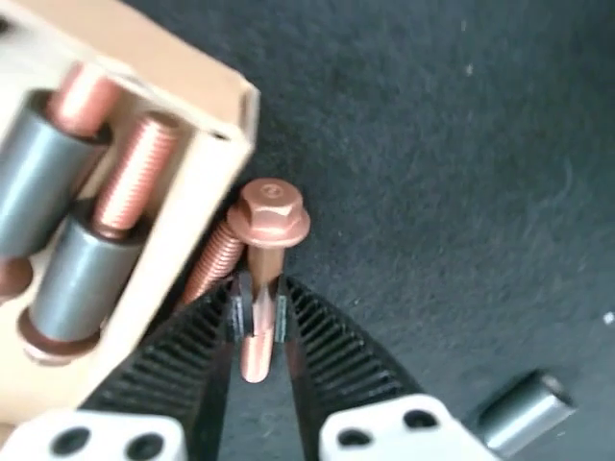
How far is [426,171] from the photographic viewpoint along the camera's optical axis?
0.133 m

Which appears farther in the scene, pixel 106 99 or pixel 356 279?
pixel 356 279

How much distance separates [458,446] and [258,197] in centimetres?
7.0

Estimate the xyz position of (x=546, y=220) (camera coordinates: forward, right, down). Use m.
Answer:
(0.144, 0.081, -0.001)

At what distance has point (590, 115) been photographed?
0.126m

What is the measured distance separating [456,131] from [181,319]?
0.302 feet

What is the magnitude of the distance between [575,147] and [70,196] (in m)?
0.143

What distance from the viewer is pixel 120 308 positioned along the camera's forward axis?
12.7cm

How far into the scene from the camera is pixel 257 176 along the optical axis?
0.131 meters

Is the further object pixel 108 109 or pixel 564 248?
pixel 564 248

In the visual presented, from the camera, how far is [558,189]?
13.8 cm

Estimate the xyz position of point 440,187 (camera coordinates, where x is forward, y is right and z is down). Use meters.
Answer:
(0.136, 0.044, -0.011)

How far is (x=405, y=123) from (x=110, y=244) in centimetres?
8.7

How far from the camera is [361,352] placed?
0.096m

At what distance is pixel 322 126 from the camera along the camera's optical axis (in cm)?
12.4

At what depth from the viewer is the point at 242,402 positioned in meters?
0.192

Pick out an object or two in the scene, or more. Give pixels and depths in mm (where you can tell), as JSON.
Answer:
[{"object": "copper bolt", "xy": [273, 214], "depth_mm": 111}, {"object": "loose grey sleeve", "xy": [523, 411]}, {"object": "cardboard box", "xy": [207, 106]}]
